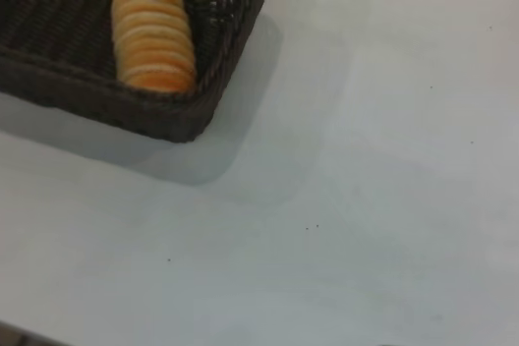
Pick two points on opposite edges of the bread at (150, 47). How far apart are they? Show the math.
Real size ≈ 6.3 cm
Endpoints: (114, 47), (193, 47)
Apparent size = 193 - 114 = 79 px
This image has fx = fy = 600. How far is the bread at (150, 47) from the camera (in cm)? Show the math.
Distance from the camera = focal length * real size / apparent size = 600 * 6.3 / 79 = 47.8 cm
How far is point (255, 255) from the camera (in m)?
0.462
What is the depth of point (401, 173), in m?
0.495
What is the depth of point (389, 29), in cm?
56.3
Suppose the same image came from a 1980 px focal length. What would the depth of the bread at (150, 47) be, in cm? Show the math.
Distance from the camera = focal length * real size / apparent size = 1980 * 6.3 / 79 = 157.9 cm
